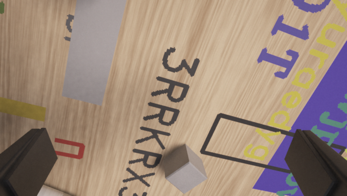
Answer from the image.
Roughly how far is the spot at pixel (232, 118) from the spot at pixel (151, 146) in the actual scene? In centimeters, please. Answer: About 6.3 centimeters, straight-line.
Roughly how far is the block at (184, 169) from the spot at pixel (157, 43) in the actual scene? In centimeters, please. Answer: About 8.5 centimeters, straight-line.
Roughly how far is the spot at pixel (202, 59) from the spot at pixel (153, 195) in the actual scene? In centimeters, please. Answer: About 12.2 centimeters, straight-line.
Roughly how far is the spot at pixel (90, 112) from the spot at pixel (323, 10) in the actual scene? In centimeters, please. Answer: About 16.1 centimeters, straight-line.
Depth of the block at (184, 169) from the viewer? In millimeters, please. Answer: Approximately 152 millimeters.
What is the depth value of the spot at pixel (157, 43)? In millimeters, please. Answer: I'd say 136 millimeters.
